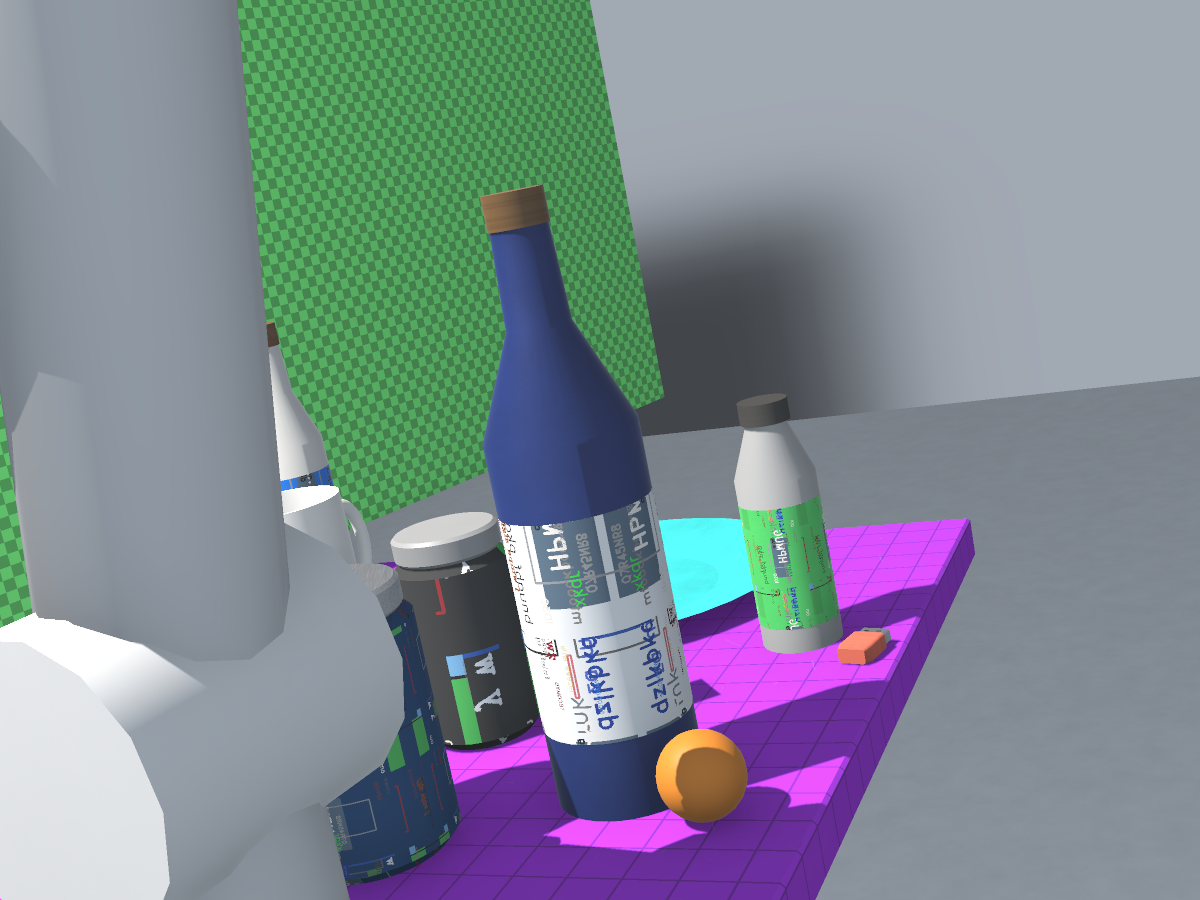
Which is the far one, the bottle at (580, 536) or the plug at (863, 645)?
(a) the bottle (b) the plug
b
Give me the direct distance from the bottle at (580, 536) to the ball at (701, 775).
(a) 12.1 cm (b) 24.0 cm (c) 47.5 cm
a
How far does the jar at (468, 628) lie from the point of view of this shot?
(a) 294.2 cm (b) 561.1 cm (c) 154.2 cm (d) 80.8 cm
d
